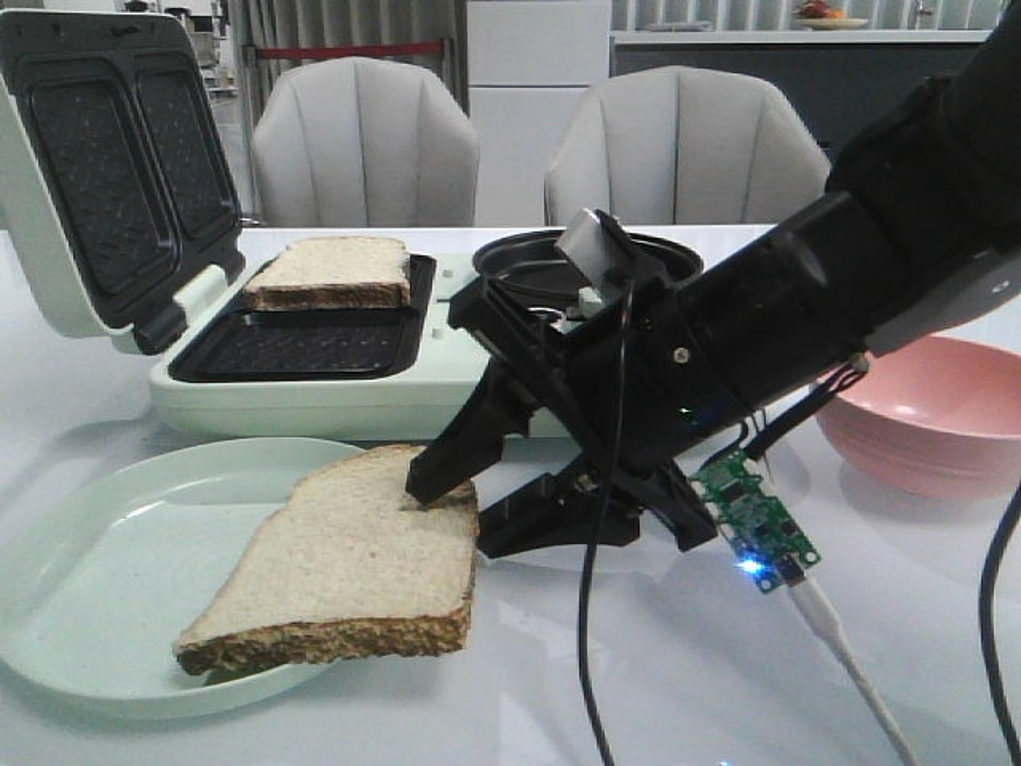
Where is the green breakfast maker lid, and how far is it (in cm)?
(117, 169), 46.6 cm
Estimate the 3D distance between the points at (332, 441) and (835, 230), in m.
0.279
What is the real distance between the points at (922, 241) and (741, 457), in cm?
9.9
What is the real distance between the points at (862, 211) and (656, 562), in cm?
18.8
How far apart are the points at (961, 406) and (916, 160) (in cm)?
26.3
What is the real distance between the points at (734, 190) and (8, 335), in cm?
112.2
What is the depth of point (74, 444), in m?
0.484
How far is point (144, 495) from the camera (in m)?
0.410
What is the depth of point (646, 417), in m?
0.295
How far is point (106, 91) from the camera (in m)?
0.466
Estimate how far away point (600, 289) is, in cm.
36.8
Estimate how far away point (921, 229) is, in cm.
25.3
